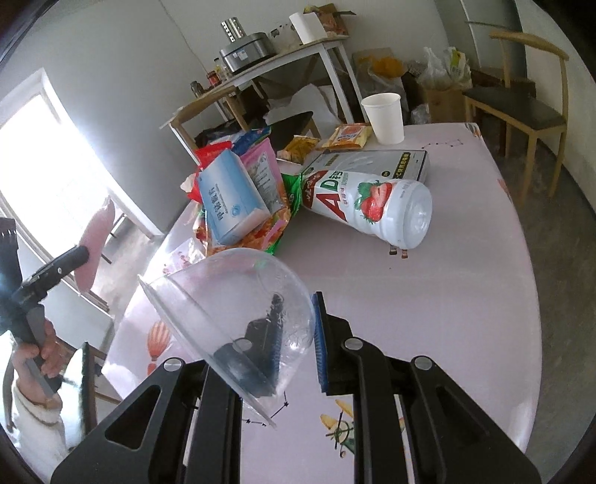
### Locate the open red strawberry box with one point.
Not visible.

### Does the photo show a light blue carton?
Yes.

